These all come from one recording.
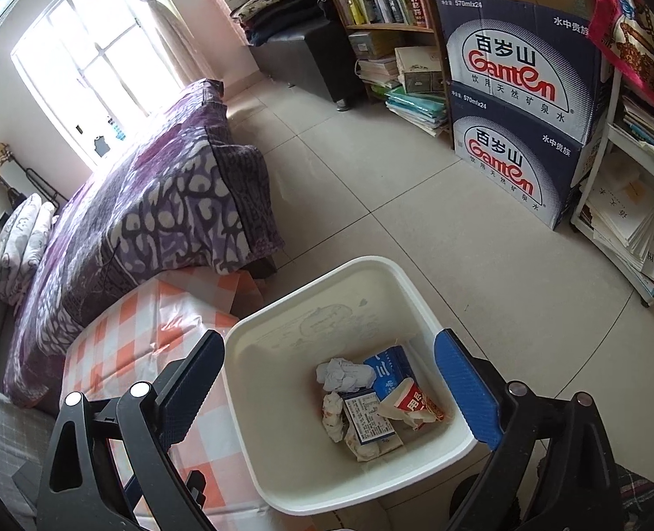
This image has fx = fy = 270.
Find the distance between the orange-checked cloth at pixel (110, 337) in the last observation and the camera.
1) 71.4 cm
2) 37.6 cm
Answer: 2
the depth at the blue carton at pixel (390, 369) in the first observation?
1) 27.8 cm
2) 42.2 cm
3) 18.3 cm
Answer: 2
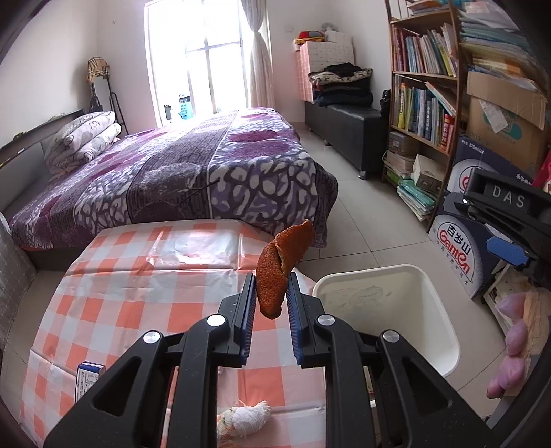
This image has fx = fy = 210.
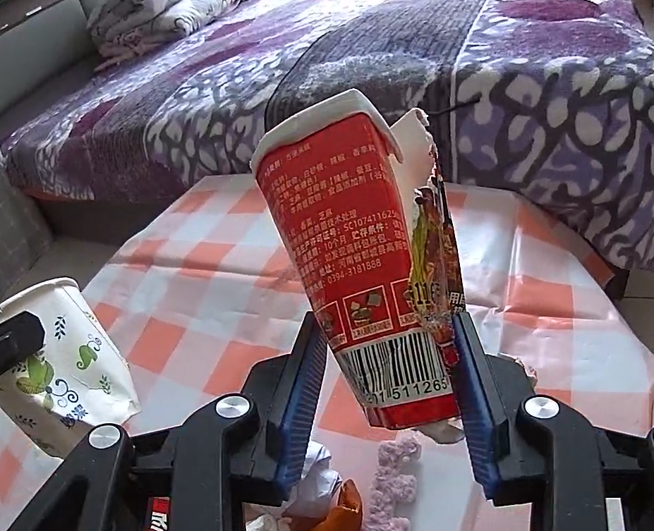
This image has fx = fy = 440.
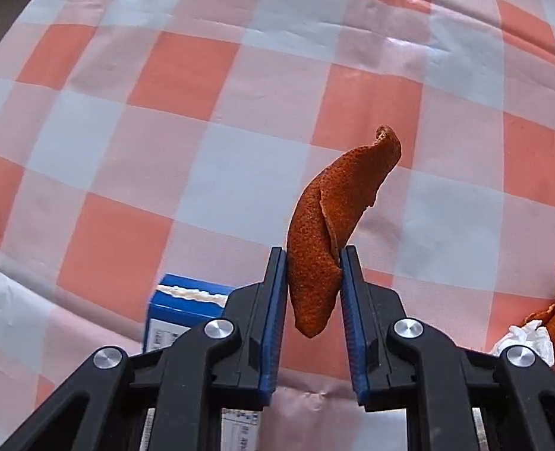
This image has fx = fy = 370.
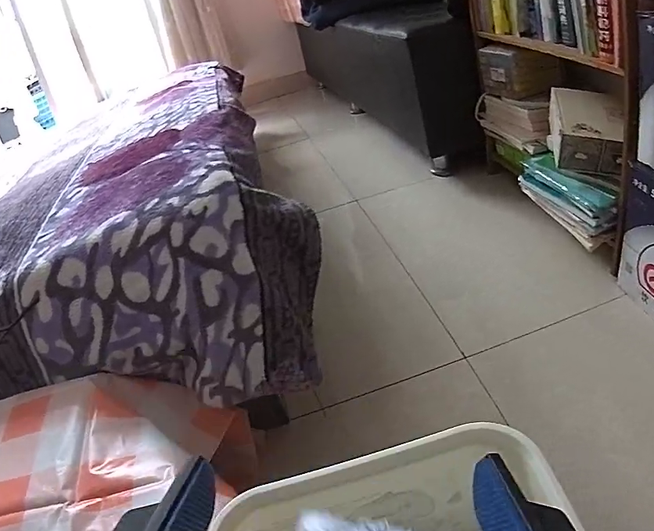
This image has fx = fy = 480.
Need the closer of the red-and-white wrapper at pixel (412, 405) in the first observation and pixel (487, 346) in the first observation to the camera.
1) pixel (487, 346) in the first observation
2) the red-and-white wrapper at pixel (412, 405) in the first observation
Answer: 2
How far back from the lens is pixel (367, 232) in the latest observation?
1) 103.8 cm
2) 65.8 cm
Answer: 1
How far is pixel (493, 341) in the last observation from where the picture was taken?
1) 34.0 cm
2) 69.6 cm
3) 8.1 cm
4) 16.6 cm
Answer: 2
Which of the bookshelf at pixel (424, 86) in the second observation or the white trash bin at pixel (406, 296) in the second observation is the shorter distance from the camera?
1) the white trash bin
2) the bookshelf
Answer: 1
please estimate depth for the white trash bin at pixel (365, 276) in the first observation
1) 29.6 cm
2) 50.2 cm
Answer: 1
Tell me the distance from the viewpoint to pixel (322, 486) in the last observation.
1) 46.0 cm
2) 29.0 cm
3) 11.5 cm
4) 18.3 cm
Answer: 2
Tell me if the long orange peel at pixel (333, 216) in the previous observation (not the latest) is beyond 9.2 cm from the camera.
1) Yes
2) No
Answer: 1
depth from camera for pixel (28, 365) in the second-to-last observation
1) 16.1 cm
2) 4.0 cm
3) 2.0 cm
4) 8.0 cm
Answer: 1
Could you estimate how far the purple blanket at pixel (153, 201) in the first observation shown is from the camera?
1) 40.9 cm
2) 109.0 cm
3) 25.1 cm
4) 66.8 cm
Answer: 1
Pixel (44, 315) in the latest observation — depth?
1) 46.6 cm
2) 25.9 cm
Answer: 1
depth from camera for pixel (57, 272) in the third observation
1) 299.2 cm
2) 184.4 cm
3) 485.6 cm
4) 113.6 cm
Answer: 4
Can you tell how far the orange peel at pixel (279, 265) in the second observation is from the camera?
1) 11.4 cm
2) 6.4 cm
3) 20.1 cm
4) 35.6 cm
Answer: 1
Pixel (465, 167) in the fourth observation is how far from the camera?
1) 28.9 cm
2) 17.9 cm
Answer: 2
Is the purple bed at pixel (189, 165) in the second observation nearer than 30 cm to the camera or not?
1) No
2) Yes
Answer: 1
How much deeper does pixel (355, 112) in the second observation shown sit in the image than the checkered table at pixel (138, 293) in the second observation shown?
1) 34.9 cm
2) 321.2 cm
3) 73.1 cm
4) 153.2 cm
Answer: 3
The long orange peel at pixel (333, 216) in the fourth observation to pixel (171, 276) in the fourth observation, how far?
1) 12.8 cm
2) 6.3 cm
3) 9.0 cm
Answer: 3
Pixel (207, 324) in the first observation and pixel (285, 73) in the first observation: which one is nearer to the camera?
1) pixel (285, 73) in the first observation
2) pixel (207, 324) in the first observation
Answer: 2
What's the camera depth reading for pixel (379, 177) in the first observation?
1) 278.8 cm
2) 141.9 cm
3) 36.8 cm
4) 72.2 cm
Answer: 4
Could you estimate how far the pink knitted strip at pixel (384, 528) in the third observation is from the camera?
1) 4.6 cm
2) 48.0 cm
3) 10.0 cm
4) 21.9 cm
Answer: 4
